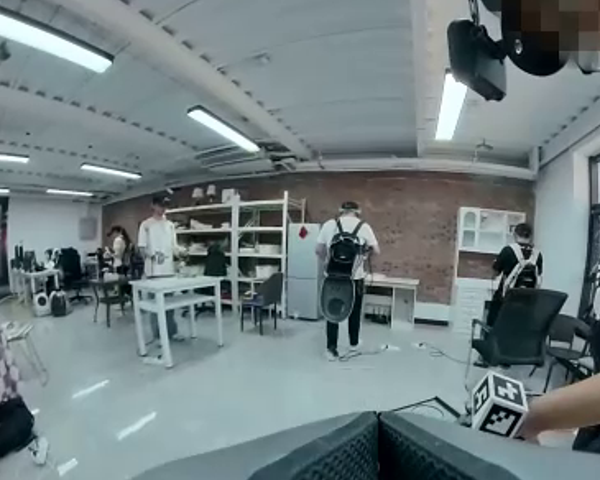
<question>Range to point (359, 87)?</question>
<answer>297.4 cm</answer>
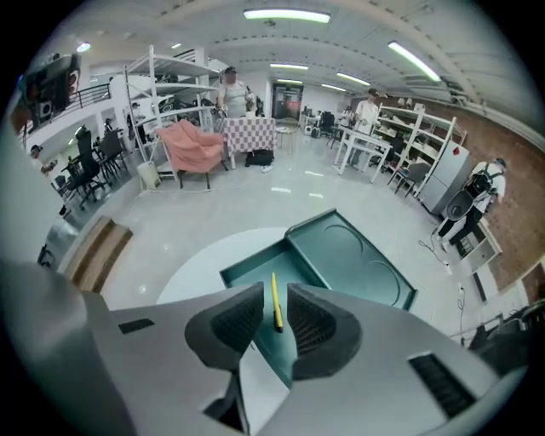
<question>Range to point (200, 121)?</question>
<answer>288.5 cm</answer>
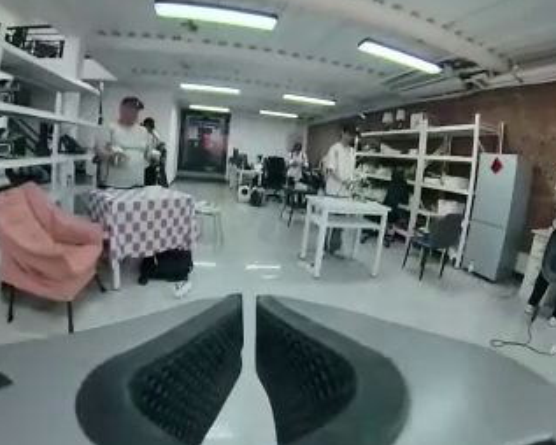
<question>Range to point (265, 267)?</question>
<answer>344.3 cm</answer>
